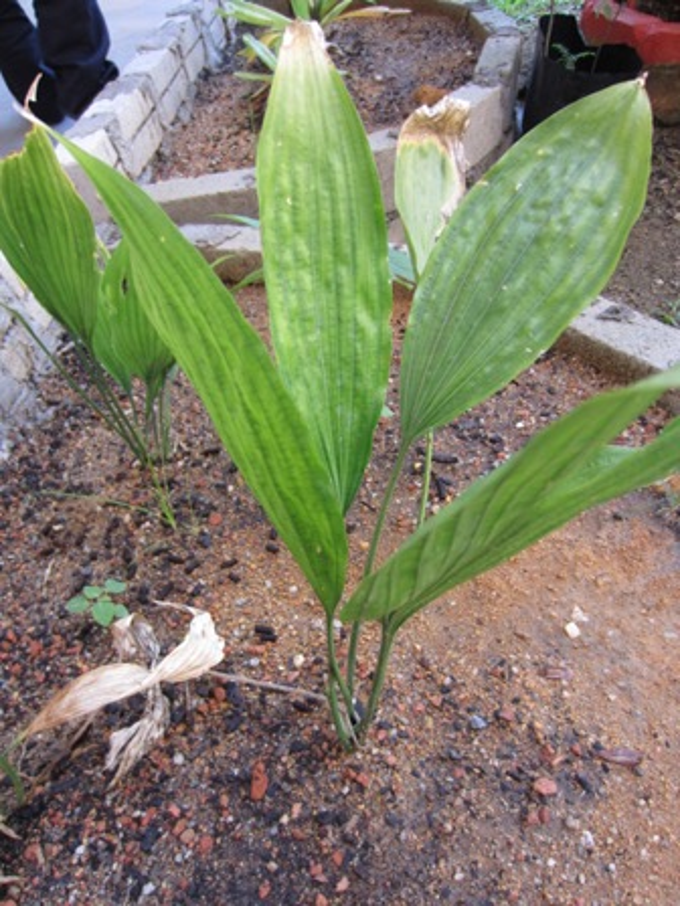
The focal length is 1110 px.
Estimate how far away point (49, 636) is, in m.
1.128
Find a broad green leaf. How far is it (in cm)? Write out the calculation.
Location: (322, 253)
Opposite edges: (302, 23), (347, 508)
Span in the image = sqrt((347 - 302)^2 + (508 - 23)^2) = 487 px
True span ≈ 36.9 cm
Distance = focal length * true span / span in the image = 1110 * 36.9 / 487 = 84.1 cm
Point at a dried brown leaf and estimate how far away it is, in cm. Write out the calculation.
Location: (132, 678)
Opposite edges: (25, 735), (223, 640)
Span in the image = sqrt((223 - 25)^2 + (735 - 640)^2) = 220 px
True span ≈ 16.9 cm
Distance = focal length * true span / span in the image = 1110 * 16.9 / 220 = 85.3 cm
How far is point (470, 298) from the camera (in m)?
0.851
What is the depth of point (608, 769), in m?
1.023
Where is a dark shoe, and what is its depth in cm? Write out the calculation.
Location: (94, 92)
Opposite edges: (67, 114), (116, 65)
Span in the image = sqrt((116 - 67)^2 + (114 - 65)^2) = 69 px
True span ≈ 14.3 cm
Distance = focal length * true span / span in the image = 1110 * 14.3 / 69 = 230.0 cm
